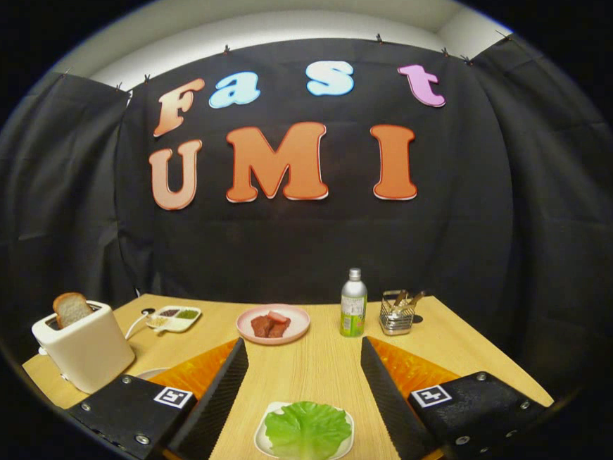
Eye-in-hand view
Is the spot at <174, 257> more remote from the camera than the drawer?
I can't see the drawer here.
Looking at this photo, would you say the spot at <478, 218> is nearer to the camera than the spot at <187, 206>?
yes
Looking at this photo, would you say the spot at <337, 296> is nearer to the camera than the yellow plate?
No yellow plate in view, so I can't say.
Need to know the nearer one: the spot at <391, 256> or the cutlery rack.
the cutlery rack
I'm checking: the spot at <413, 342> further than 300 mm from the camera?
yes
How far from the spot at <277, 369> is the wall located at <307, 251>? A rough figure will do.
489 mm
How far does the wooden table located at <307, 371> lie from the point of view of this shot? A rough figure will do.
380 mm
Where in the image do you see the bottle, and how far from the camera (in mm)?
<353, 304>, 495 mm
